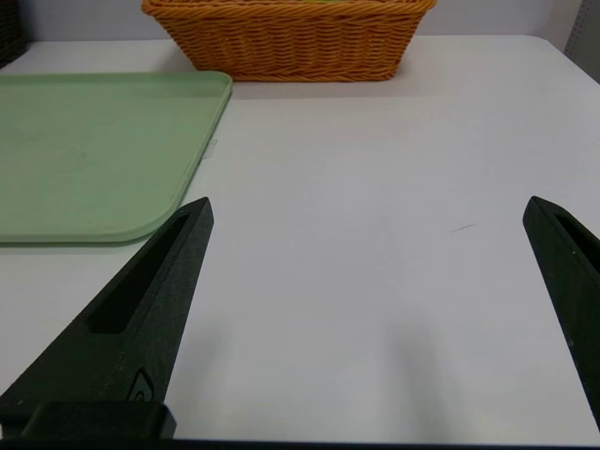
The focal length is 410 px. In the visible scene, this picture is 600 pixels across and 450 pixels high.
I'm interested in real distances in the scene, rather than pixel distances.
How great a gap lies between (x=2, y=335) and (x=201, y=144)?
0.191 m

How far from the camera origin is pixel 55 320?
229 mm

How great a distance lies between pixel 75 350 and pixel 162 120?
14.18 inches

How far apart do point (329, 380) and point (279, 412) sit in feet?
0.088

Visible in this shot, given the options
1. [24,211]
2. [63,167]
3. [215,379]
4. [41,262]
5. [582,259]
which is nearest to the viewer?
[582,259]

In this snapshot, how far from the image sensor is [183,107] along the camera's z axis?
414 mm

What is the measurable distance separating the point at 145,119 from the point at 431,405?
0.356 meters

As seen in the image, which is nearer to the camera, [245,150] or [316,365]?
[316,365]

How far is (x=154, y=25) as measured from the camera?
58.8 centimetres

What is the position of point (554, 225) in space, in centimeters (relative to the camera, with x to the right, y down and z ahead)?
(6.4, 0.0, 9.7)

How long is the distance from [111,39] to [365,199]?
510 mm

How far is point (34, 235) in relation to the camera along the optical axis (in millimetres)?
273

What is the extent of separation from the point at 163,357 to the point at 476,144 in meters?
0.322

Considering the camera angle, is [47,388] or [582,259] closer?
[47,388]

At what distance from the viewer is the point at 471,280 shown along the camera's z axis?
8.91 inches

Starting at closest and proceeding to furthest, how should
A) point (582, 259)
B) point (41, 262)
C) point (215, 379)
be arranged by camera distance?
1. point (582, 259)
2. point (215, 379)
3. point (41, 262)

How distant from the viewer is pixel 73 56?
0.555m

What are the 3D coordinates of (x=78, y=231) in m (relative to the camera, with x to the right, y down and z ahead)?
(-0.147, 0.004, 0.282)

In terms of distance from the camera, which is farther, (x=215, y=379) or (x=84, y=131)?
(x=84, y=131)

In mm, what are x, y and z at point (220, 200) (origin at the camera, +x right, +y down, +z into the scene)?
(-56, -17, 300)

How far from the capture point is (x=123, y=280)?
87 mm

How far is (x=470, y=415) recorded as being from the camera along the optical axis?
17.0cm

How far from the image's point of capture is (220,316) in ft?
0.729
